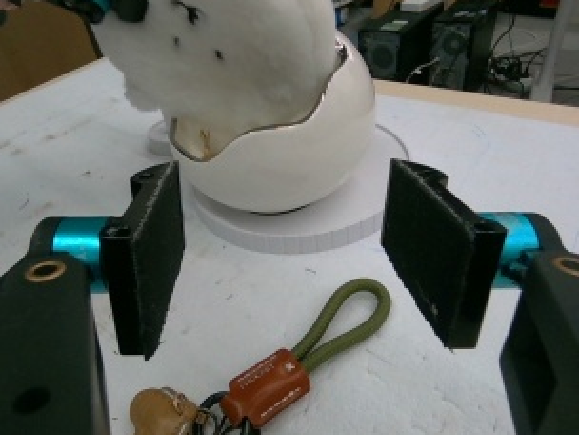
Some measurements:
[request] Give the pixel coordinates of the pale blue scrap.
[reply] No pale blue scrap in view.
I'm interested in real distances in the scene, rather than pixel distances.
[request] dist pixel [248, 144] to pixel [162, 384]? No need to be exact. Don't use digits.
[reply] Five inches.
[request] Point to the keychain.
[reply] [296, 359]
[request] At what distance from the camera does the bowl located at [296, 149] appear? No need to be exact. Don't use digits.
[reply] Nine inches.
